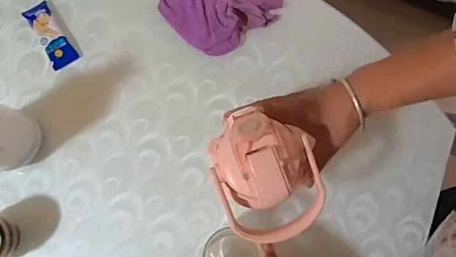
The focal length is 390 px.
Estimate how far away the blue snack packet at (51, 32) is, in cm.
63.1
